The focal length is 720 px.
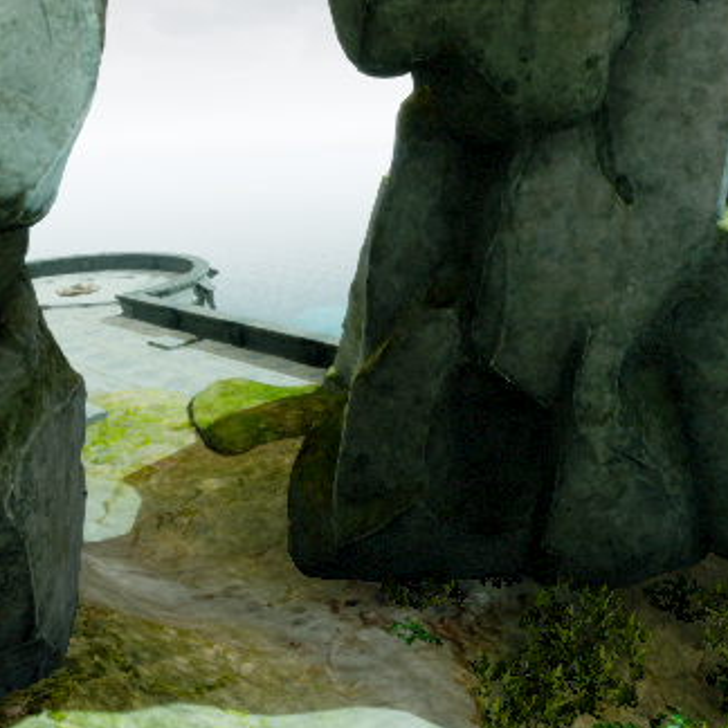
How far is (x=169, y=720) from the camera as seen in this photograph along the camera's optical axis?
578cm

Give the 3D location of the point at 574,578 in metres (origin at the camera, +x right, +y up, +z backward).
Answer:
(2.81, -2.84, -9.85)

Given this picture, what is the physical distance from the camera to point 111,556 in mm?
11114

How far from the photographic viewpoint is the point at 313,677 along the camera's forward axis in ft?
24.9

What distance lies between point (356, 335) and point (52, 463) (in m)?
11.7

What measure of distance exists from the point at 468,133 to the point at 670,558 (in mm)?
6267

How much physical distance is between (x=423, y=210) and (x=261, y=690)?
18.8 feet

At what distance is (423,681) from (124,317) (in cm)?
2362

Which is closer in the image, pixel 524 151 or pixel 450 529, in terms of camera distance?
pixel 524 151

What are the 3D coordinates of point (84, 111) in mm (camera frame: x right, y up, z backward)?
(-1429, 1299, -3584)

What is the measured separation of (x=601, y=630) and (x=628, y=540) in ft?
4.01

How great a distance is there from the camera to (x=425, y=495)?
376 inches

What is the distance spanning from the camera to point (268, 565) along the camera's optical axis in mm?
11066

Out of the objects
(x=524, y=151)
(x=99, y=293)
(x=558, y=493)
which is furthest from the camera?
(x=99, y=293)

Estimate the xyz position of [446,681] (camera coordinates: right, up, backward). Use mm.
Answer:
(889, -3419, -8050)

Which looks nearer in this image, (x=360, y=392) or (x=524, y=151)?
(x=524, y=151)

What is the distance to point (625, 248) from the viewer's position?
8581mm

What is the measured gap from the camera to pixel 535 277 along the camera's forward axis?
857 cm

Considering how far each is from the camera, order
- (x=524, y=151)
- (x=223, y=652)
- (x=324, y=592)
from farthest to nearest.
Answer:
(x=324, y=592) > (x=524, y=151) > (x=223, y=652)

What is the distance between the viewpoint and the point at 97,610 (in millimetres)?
7094

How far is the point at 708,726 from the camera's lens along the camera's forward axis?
8.38 metres

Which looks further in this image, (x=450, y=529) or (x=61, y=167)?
(x=450, y=529)

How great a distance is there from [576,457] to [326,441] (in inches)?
160
